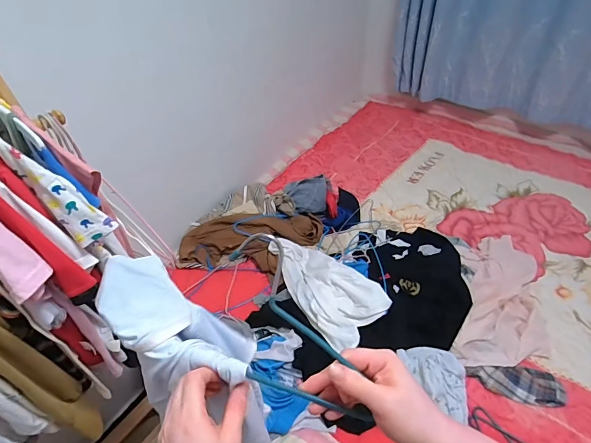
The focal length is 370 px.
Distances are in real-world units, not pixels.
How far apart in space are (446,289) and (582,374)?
0.402 meters

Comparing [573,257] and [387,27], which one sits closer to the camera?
[573,257]

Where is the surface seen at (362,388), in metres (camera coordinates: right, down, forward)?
(0.059, 0.148, 0.328)

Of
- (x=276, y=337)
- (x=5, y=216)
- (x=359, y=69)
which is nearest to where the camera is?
(x=5, y=216)

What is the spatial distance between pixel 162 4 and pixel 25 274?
1379mm

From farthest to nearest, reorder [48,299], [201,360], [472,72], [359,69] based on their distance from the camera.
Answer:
[359,69], [472,72], [48,299], [201,360]

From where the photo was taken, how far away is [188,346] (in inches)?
15.50

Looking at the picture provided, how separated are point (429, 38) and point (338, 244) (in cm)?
109.7

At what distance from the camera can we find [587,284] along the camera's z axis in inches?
47.58

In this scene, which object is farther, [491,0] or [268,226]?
[491,0]

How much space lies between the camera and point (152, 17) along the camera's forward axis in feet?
4.587

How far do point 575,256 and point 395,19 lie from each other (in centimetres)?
130.3

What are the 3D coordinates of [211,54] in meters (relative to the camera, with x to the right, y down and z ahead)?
(-0.347, -0.691, 1.527)

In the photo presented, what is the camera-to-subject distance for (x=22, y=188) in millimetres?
436

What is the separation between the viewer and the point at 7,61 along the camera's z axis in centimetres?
109.0

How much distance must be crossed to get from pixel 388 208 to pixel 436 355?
2.221ft

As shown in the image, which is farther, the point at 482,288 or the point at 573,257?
the point at 573,257

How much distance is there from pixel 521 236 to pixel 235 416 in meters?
1.379

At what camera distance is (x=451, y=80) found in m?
1.798

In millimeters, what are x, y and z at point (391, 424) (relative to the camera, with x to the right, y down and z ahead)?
(83, 176, 319)

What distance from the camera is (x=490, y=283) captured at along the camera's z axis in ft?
3.649

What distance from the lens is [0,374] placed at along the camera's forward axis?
1.551 feet

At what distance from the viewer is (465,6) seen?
155.2 centimetres
